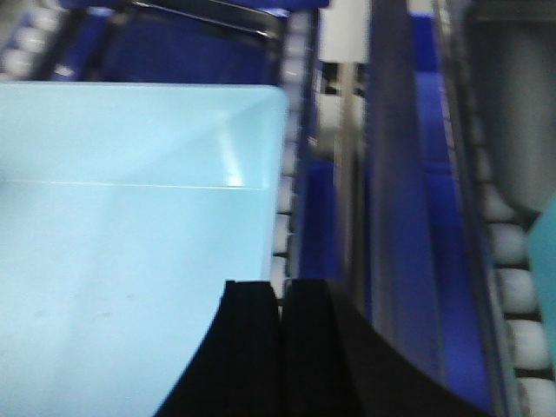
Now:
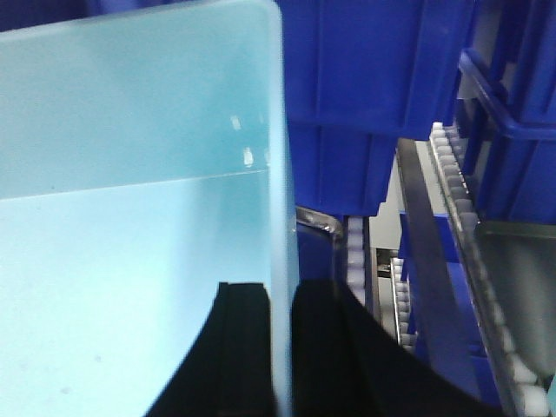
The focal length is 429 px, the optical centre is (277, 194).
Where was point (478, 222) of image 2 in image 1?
[471, 6]
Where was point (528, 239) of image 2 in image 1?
[536, 24]
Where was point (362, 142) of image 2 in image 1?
out of view
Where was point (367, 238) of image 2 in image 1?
[315, 41]
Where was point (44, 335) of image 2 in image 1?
out of view
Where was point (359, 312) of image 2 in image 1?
on the gripper
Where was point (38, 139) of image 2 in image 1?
out of view
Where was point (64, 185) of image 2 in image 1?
out of view
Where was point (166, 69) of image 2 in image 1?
out of view
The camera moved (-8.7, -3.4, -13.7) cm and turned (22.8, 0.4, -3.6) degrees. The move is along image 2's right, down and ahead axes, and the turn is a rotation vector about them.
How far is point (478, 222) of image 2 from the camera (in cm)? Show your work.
Same point in image 1: (471, 6)
Lens distortion: small
Without the rotation = (471, 6) rotated by (-22.8, -0.4, 3.6) degrees = (458, 199)
Disparity in y = 199 − 222 = -23 px
Pixels from centre = 199 − 194 = 5 px
Depth = (focal length × move down − pixels from centre × move ahead) / disparity = (429 × (-3.4) − 5 × (-13.7)) / (-23) = (-1458.6 − (-68.5)) / (-23) = -1390.1 / (-23) = 60.4 cm
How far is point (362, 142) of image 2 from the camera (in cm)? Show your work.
Same point in image 1: out of view, so can't triangulate
Depth ≈ 53.3 cm
